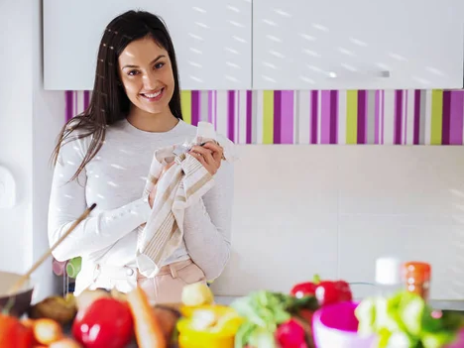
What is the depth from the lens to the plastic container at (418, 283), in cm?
97.8
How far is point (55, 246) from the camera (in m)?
1.138
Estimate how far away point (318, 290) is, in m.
1.100
